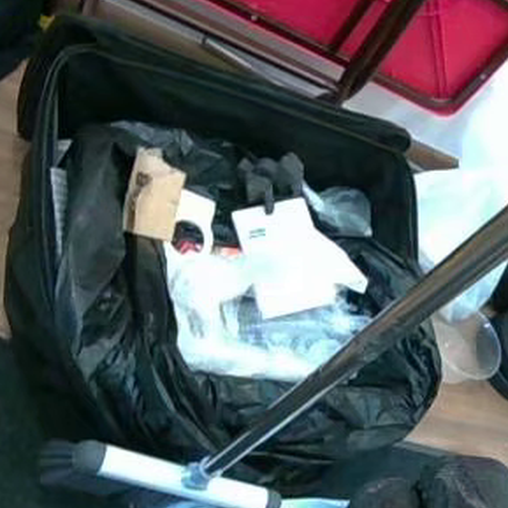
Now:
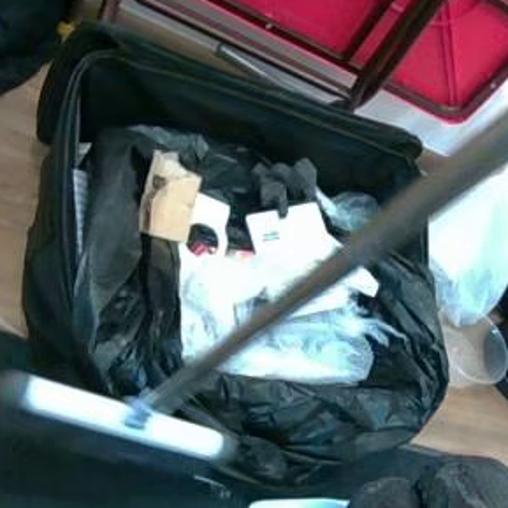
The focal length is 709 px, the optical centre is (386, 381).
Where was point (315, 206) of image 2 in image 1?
[302, 202]
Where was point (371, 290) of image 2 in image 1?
[361, 287]
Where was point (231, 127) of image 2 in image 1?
[215, 122]
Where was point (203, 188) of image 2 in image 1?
[187, 185]
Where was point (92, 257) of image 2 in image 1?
[72, 258]
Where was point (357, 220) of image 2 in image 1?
[345, 215]
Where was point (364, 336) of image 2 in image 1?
[354, 333]
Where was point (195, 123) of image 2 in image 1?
[179, 119]
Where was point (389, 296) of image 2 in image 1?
[378, 292]
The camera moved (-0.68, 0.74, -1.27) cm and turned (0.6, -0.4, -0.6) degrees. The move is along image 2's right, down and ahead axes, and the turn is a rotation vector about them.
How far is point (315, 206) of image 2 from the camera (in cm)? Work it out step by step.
Same point in image 1: (302, 202)
Lens distortion: small
Corrected for the turn = (302, 202) rotated by (-0.6, 0.4, 0.6) degrees = (309, 209)
Disparity in x = 309 - 315 = -6 px, too small to triangulate
Depth by eye ≈ 91.2 cm
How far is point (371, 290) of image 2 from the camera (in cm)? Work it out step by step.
Same point in image 1: (361, 287)
Lens distortion: small
Corrected for the turn = (361, 287) rotated by (-0.6, 0.4, 0.6) degrees = (367, 294)
Disparity in x = 367 - 371 = -4 px, too small to triangulate
Depth by eye ≈ 93.7 cm
